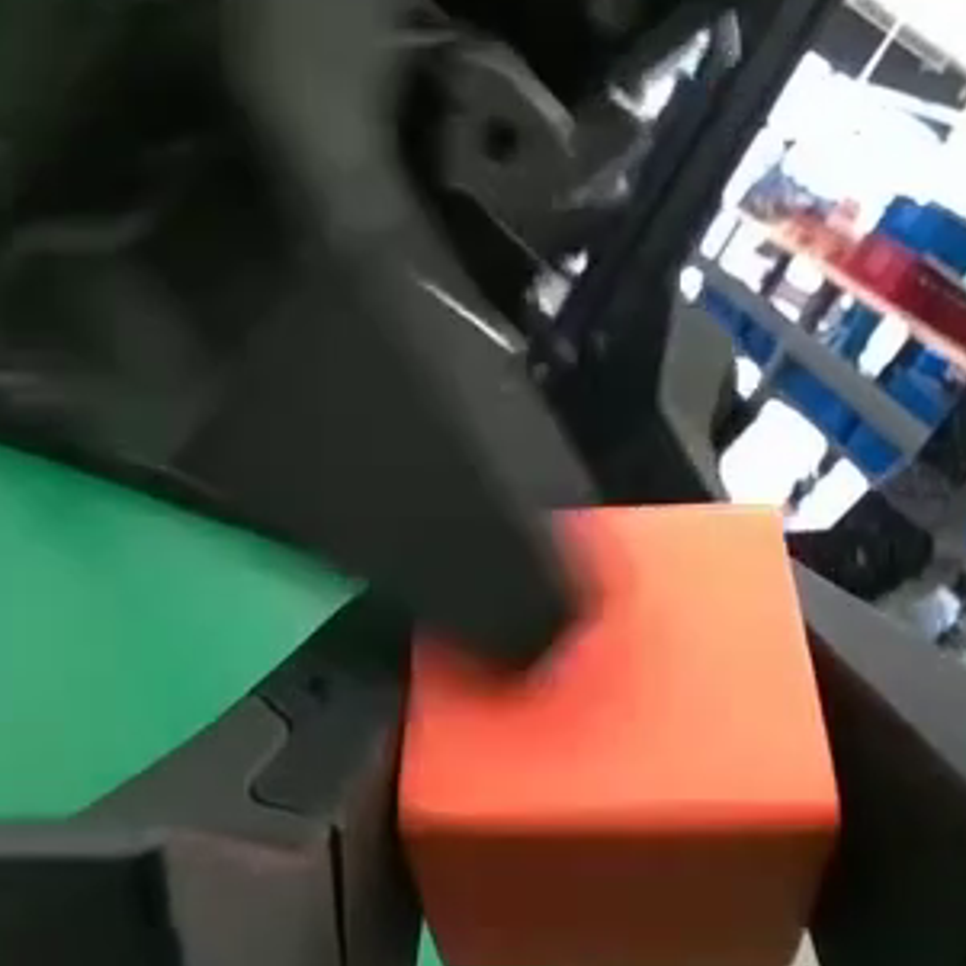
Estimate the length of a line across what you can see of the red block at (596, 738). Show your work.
Actual span ≈ 3.1 cm
Endpoints: (402, 738), (826, 738)
Apparent span = 826 - 402 = 424 px
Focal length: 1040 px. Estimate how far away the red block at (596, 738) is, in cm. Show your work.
Depth = focal length × actual span / apparent span = 1040 × 3.1 / 424 = 7.6 cm
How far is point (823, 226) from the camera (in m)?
4.232
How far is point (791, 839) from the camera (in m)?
0.071
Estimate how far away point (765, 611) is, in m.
0.086
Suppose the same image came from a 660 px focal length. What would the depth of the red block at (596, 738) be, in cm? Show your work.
Depth = focal length × actual span / apparent span = 660 × 3.1 / 424 = 4.8 cm
